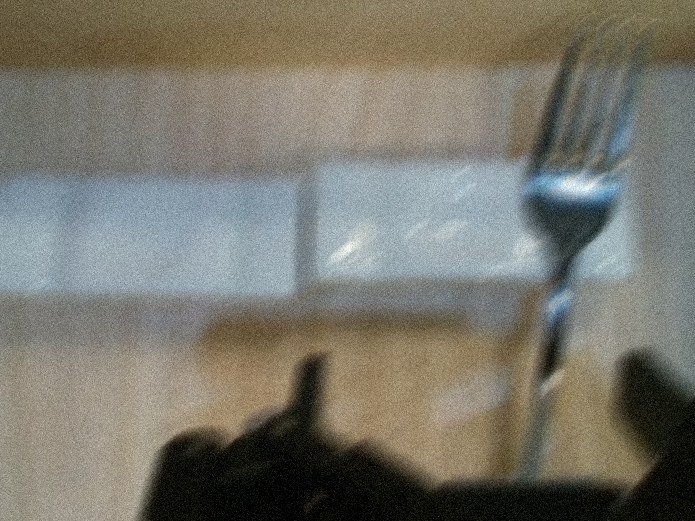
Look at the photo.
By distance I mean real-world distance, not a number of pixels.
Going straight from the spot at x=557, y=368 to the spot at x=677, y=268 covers 5.8 cm.
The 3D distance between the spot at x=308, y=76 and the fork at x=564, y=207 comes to 10.1 cm.
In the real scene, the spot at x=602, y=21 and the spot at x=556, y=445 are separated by 13.8 cm, point to point.
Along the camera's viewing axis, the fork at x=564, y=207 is 20.9 cm out.
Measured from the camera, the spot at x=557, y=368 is 21.3 cm away.
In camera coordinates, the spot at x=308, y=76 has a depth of 23.9 cm.
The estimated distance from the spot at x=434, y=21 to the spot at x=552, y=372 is 11.7 cm.
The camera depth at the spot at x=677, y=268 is 22.8 cm.
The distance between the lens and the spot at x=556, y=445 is 22.5 cm.
